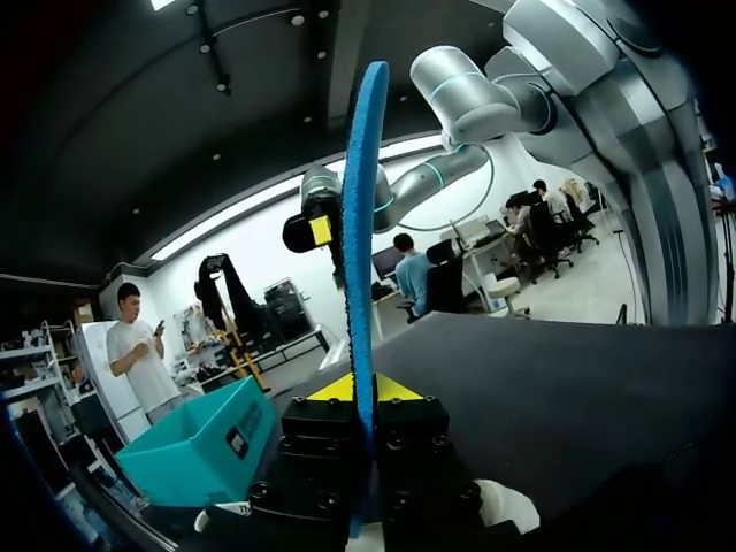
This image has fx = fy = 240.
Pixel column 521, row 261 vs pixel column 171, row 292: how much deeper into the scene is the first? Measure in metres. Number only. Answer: 0.4
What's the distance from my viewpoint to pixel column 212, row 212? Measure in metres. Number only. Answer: 2.5
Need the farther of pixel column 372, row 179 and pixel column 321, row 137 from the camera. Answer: pixel column 321, row 137
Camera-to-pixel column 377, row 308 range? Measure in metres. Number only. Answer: 2.8
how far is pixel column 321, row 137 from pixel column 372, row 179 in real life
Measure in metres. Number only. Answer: 3.5
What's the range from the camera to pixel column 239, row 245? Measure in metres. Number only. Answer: 3.0
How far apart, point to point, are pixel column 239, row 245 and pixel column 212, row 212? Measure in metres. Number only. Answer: 0.6
